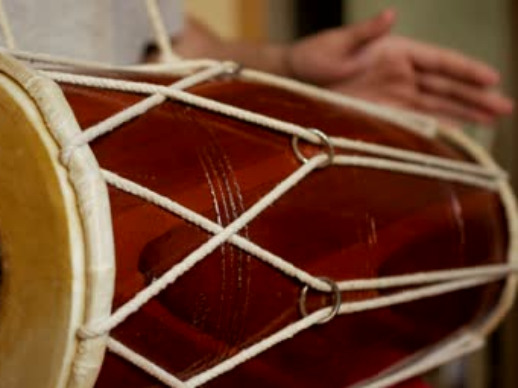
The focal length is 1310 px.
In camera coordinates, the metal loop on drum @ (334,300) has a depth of 31.8 inches.
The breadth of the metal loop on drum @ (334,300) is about 1.1 inches.
